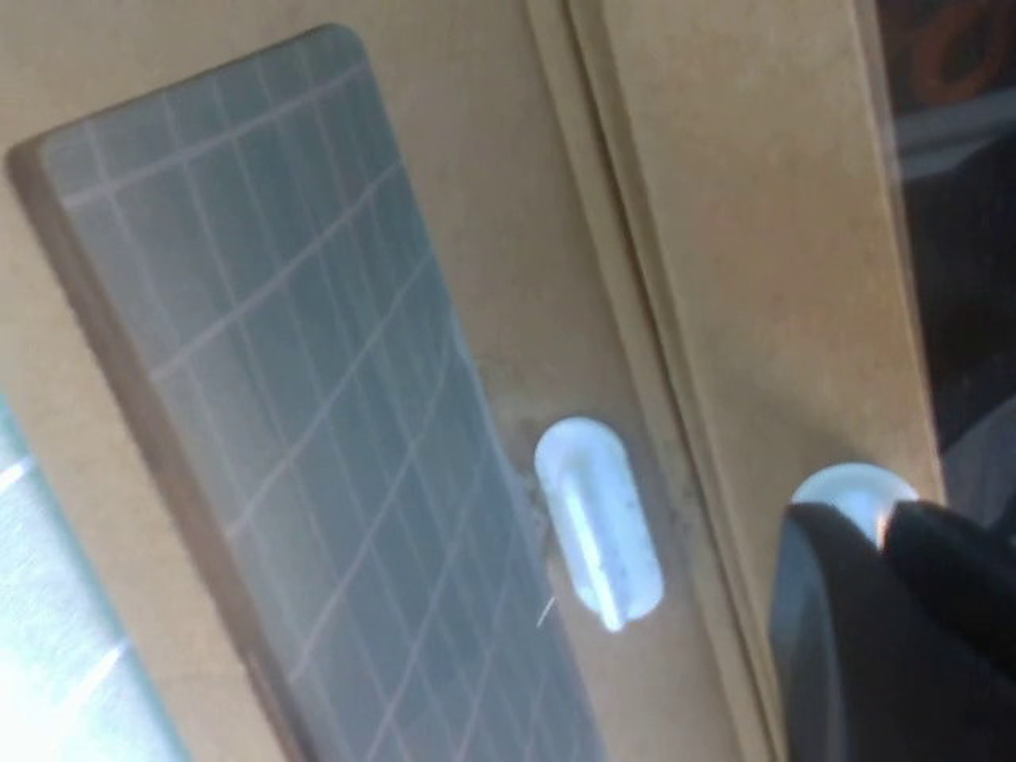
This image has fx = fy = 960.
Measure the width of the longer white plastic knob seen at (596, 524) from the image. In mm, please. Around 16mm.
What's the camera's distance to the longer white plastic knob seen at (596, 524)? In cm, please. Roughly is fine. Around 16cm.
